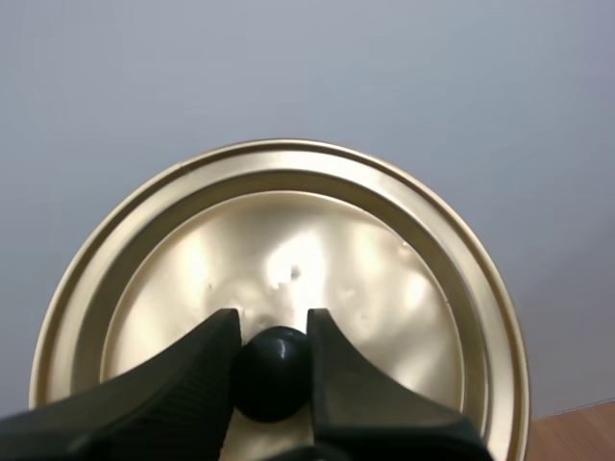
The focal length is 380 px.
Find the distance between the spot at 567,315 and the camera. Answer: ~511 millimetres.
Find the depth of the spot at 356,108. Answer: ~370 millimetres.
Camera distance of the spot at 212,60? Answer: ~346 millimetres.
